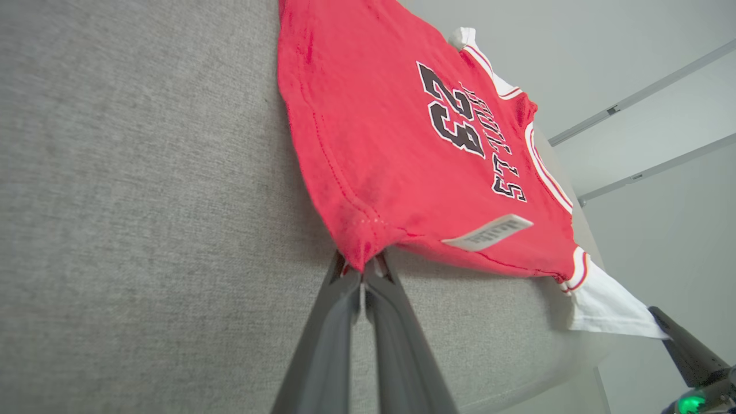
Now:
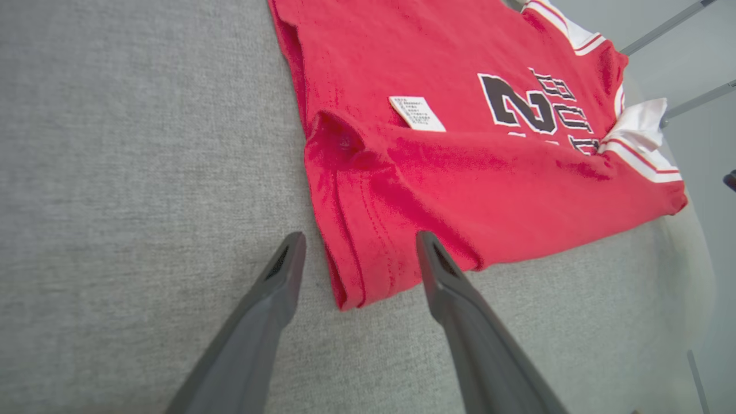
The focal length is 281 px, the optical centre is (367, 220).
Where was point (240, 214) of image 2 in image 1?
[232, 43]
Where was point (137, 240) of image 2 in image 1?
[156, 18]
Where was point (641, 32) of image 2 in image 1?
[568, 133]
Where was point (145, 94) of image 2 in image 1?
out of view
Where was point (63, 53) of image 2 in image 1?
out of view
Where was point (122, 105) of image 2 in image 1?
out of view
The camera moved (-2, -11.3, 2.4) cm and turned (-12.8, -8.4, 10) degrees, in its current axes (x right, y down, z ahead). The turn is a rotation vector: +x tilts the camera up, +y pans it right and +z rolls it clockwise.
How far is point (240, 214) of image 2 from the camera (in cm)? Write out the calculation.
Match in image 1: (232, 43)
Lens distortion: small
With the camera's turn undone = (232, 43) rotated by (12.8, 8.4, -10) degrees = (225, -15)
Disparity in y = -15 - 214 = -229 px
Pixels from centre = -15 - 220 = -235 px
Depth = (focal length * move down - pixels from centre * move ahead) / disparity = (281 * (-11.3) - (-235) * 2.4) / (-229) = (-3175.3 - (-564)) / (-229) = -2611.3 / (-229) = 11.4 cm
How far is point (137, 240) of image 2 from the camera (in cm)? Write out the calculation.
Match in image 1: (156, 18)
Lens distortion: too large to triangulate
Estimated depth ≈ 9.5 cm
